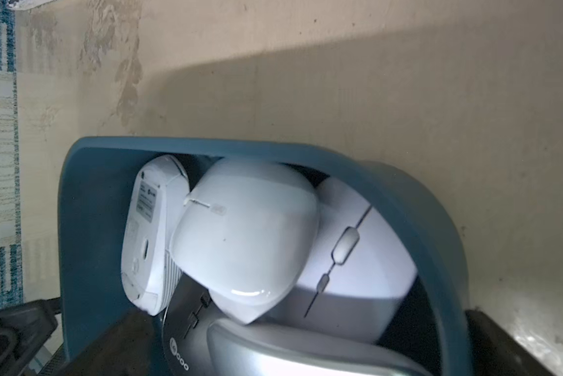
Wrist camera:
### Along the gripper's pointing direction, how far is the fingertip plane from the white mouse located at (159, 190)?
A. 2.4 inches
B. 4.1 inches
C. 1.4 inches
B. 4.1 inches

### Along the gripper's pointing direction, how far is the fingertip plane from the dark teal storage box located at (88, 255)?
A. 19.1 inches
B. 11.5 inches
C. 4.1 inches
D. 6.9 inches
C. 4.1 inches

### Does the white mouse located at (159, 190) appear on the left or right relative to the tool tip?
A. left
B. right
A. left

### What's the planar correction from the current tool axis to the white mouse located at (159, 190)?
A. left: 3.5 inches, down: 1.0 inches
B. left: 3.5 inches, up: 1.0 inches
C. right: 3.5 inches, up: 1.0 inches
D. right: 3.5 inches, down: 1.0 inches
A. left: 3.5 inches, down: 1.0 inches

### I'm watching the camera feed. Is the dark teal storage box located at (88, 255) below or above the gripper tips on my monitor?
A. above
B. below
A. above

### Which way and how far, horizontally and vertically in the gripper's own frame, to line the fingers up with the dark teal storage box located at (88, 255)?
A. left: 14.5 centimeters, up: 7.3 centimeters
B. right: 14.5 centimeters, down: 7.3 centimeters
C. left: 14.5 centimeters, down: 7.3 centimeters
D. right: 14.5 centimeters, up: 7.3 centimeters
C. left: 14.5 centimeters, down: 7.3 centimeters

